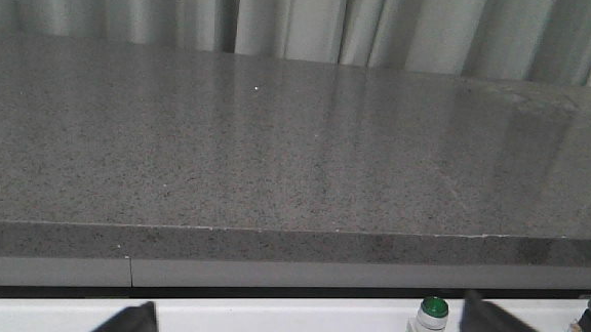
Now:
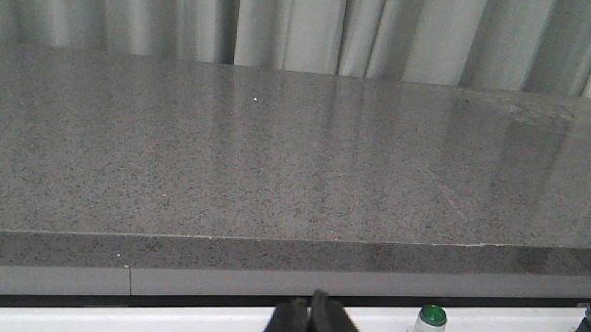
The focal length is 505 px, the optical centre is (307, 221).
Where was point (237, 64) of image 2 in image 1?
[238, 52]
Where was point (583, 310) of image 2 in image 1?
[585, 302]
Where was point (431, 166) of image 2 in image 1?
[433, 157]
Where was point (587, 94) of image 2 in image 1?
[590, 84]
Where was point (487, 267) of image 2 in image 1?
[490, 259]
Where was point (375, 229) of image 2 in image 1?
[376, 220]
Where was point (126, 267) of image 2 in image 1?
[127, 258]
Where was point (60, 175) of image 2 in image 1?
[59, 165]
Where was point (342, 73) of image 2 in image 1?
[343, 62]
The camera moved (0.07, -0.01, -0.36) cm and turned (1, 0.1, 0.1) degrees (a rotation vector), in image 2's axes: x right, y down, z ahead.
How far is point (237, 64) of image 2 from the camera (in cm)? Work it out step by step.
In image 1: (238, 52)
Lens distortion: small
Corrected for the turn = (238, 52) rotated by (-1, -0.1, -0.1) degrees = (237, 62)
Parallax in y = 62 − 64 = -2 px, too small to triangulate
Depth ≈ 101.8 cm
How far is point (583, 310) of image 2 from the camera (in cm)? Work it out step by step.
In image 1: (585, 302)
Lens distortion: small
Corrected for the turn = (585, 302) rotated by (-1, -0.1, -0.1) degrees = (585, 310)
Parallax in x = 585 − 583 = 2 px, too small to triangulate
Depth ≈ 62.6 cm
